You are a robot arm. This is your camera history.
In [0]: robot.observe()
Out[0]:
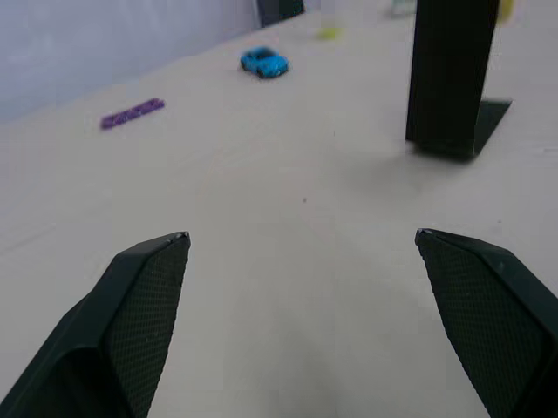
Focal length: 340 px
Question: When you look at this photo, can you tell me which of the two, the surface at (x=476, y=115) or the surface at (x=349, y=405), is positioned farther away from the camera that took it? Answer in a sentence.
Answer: Of the surface at (x=476, y=115) and the surface at (x=349, y=405), the more distant from the viewpoint is the surface at (x=476, y=115).

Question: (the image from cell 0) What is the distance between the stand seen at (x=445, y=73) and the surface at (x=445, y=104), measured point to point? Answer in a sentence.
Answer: Taking depth into account, the stand seen at (x=445, y=73) and the surface at (x=445, y=104) are 22 mm apart.

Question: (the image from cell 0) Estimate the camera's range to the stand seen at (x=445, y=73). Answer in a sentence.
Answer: The distance from the camera to the stand seen at (x=445, y=73) comes out to 237 mm.

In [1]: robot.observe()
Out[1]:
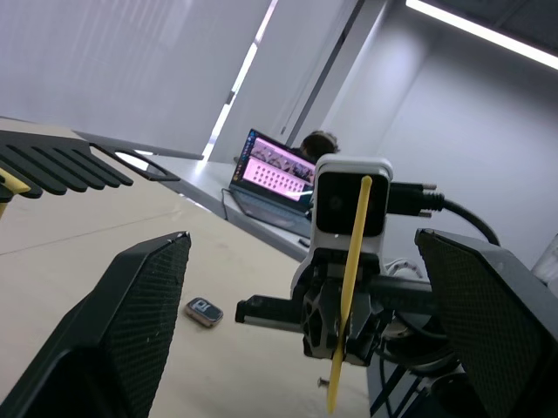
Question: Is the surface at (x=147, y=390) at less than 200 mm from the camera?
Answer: yep

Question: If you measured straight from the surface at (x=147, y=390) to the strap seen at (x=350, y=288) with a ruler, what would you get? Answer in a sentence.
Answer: The surface at (x=147, y=390) and the strap seen at (x=350, y=288) sit about 97 mm from each other.

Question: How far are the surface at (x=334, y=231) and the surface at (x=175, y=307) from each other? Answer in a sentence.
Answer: The distance separating the surface at (x=334, y=231) and the surface at (x=175, y=307) is roughly 149 mm.

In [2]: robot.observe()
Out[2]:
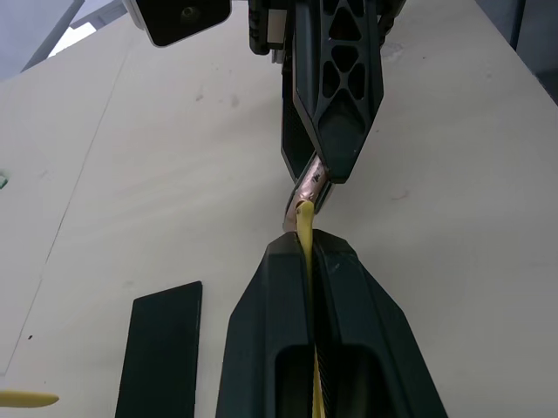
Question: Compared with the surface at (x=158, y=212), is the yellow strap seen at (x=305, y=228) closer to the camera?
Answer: yep

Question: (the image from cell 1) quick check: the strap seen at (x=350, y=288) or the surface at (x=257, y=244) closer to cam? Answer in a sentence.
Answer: Of the strap seen at (x=350, y=288) and the surface at (x=257, y=244), the one in front from the camera's view is the strap seen at (x=350, y=288).

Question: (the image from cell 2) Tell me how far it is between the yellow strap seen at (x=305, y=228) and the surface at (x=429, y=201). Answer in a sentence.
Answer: As the crow flies, the yellow strap seen at (x=305, y=228) to the surface at (x=429, y=201) is 123 mm.

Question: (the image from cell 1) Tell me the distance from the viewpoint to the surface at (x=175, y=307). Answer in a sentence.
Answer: The range from the camera to the surface at (x=175, y=307) is 89 mm.

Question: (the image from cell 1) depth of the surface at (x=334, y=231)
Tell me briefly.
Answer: The depth at the surface at (x=334, y=231) is 224 mm.

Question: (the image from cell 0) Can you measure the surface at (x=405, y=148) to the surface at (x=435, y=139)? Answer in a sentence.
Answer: A string stretched from the surface at (x=405, y=148) to the surface at (x=435, y=139) would measure 24 mm.

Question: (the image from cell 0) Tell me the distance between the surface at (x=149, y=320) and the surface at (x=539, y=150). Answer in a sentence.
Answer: Going straight from the surface at (x=149, y=320) to the surface at (x=539, y=150) covers 291 mm.

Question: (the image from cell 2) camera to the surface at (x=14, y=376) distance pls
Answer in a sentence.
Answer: The camera sees the surface at (x=14, y=376) at a depth of 249 mm.

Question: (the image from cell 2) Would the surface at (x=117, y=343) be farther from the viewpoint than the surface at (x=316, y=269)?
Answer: yep

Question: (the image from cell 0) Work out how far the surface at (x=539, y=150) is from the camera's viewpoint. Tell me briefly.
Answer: The surface at (x=539, y=150) sits 249 mm from the camera.

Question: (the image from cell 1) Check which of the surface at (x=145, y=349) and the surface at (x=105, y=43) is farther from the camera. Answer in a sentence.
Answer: When the surface at (x=145, y=349) and the surface at (x=105, y=43) are compared by camera distance, the farther is the surface at (x=105, y=43).

